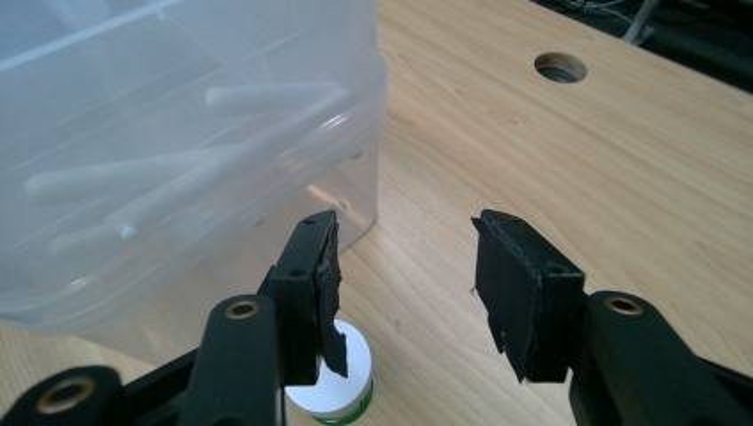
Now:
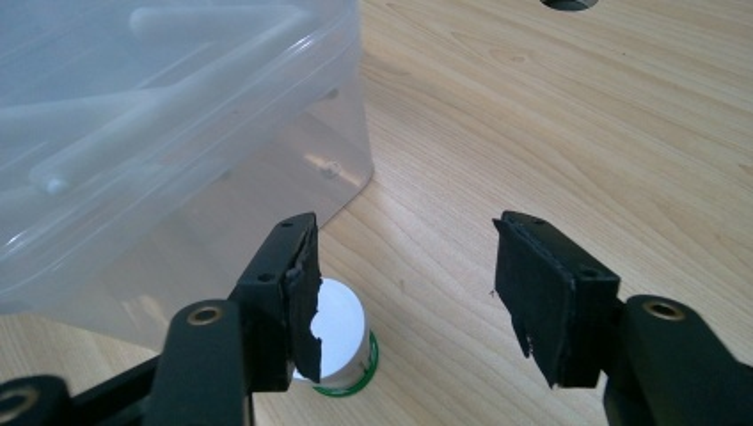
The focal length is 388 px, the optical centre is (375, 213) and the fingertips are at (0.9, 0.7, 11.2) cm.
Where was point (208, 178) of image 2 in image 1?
[247, 225]
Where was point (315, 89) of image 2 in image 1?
[346, 151]
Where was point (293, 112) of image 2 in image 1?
[326, 170]
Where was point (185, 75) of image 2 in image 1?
[242, 138]
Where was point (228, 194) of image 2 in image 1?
[257, 240]
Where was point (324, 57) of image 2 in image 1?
[357, 127]
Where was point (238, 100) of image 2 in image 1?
[284, 160]
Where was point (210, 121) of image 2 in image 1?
[258, 177]
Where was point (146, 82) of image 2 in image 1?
[203, 144]
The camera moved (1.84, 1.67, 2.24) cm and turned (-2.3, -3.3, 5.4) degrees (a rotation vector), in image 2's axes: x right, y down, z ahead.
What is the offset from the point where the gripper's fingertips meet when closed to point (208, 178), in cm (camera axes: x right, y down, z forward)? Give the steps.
In image 1: (247, 225)
Lens distortion: small
With the camera's turn undone = (247, 225) rotated by (2.3, 3.3, -5.4) degrees = (272, 220)
Disparity in x = 272 - 208 = 64 px
Pixels from centre = 272 - 375 = -103 px
Depth = (focal length × move right - pixels from centre × move ahead) / disparity = (388 × 1.84 - (-103) × 2.24) / 64 = (713.92 - (-230.72)) / 64 = 944.64 / 64 = 14.8 cm
Right of the camera = (x - centre x) × depth / focal length = (208 - 375) × 14.8 / 388 = -6.4 cm
Down from the camera = (y - centre y) × depth / focal length = (178 - 213) × 14.8 / 388 = -1.3 cm
Offset = (right, down, depth) - fingertips = (-6.4, -1.3, 14.8) - (0.9, 0.7, 11.2) = (-7.3, -2.0, 3.6) cm
Between the fingers? no
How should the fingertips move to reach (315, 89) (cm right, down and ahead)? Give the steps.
In image 1: (346, 151)
Lens distortion: small
With the camera's turn undone = (346, 151) rotated by (2.3, 3.3, -5.4) degrees = (362, 137)
Disparity in y = 137 - 89 = 48 px
Pixels from centre = 137 - 213 = -76 px
Depth = (focal length × move down - pixels from centre × move ahead) / disparity = (388 × 1.67 - (-76) × 2.24) / 48 = (647.96 - (-170.24)) / 48 = 818.2 / 48 = 17.0 cm
Right of the camera = (x - centre x) × depth / focal length = (315 - 375) × 17.0 / 388 = -2.6 cm
Down from the camera = (y - centre y) × depth / focal length = (89 - 213) × 17.0 / 388 = -5.4 cm
Offset = (right, down, depth) - fingertips = (-2.6, -5.4, 17.0) - (0.9, 0.7, 11.2) = (-3.5, -6.1, 5.8) cm
Between the fingers? no
